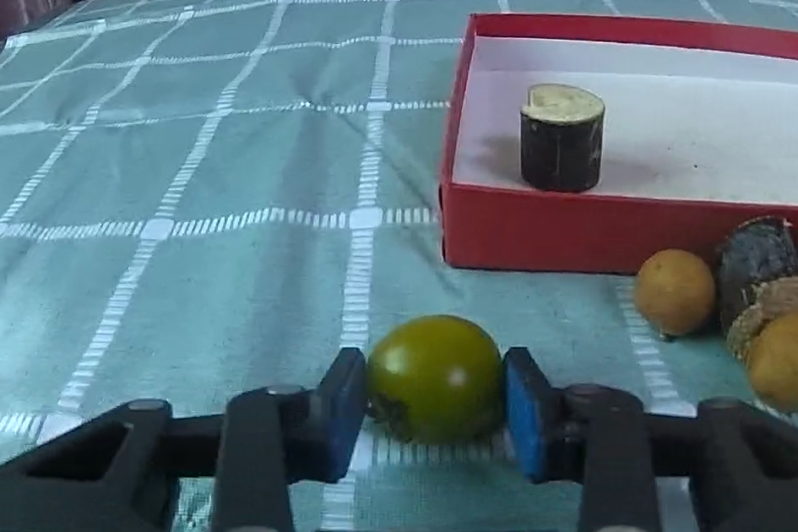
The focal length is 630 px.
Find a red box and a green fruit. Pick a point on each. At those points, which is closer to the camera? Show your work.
Red box: pixel (729, 126), depth ≈ 29.7 cm
Green fruit: pixel (433, 374), depth ≈ 14.0 cm
Depths: 14.0 < 29.7
Closer to the camera: green fruit
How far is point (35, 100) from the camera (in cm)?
36.9
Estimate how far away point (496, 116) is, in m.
0.309
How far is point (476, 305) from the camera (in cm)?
20.2
